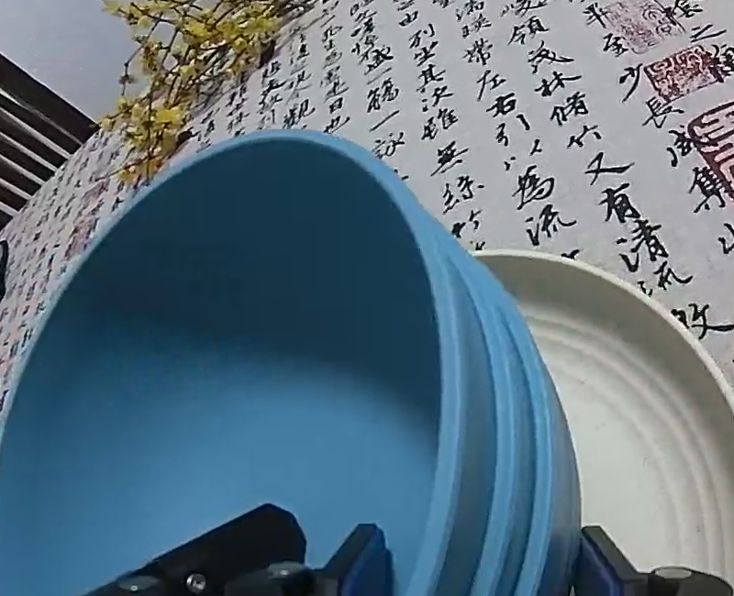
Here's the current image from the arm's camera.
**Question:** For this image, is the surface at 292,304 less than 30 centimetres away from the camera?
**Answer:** yes

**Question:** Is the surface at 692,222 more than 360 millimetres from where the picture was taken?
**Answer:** no

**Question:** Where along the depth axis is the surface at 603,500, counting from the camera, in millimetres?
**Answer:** 186 millimetres

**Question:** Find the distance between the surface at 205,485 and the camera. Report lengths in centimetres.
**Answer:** 18.4 centimetres

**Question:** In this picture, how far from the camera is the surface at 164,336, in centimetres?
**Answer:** 18.5 centimetres

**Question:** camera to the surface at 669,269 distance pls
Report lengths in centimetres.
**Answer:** 23.5 centimetres

